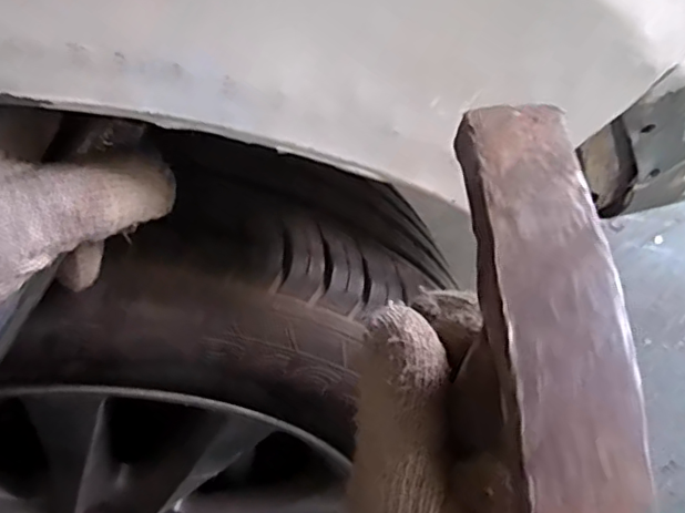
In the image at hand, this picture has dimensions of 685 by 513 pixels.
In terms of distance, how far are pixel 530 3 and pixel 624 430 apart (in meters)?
0.134

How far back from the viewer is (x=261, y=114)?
0.191m

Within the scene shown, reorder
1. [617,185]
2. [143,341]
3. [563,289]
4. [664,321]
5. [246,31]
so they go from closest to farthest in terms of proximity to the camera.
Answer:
1. [563,289]
2. [246,31]
3. [143,341]
4. [617,185]
5. [664,321]

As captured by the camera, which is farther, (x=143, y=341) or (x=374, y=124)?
(x=143, y=341)

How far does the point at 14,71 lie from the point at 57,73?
0.45 inches

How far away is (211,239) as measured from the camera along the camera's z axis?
27.8 centimetres

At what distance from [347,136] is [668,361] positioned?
0.874 metres

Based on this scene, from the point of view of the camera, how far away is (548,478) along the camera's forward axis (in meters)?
0.107

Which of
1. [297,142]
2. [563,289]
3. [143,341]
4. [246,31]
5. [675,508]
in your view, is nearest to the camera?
[563,289]

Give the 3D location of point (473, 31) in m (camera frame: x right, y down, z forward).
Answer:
(0.039, -0.068, 0.195)

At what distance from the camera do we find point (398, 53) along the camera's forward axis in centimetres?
19.2

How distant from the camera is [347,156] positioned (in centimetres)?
21.1

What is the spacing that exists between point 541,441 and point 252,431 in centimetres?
27.5

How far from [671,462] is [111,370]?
75.7 cm

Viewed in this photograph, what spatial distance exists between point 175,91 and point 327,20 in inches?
1.93

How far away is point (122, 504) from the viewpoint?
1.359 ft

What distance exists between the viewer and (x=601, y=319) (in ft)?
0.390

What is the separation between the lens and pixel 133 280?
26.4 cm

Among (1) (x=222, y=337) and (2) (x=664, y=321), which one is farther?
(2) (x=664, y=321)

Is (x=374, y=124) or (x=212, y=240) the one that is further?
(x=212, y=240)

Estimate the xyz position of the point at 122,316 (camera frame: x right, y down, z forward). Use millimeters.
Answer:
(-99, 27, 266)

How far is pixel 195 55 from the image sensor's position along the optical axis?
17.6cm

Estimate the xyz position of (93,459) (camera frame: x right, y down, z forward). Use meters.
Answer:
(-0.151, 0.122, 0.354)
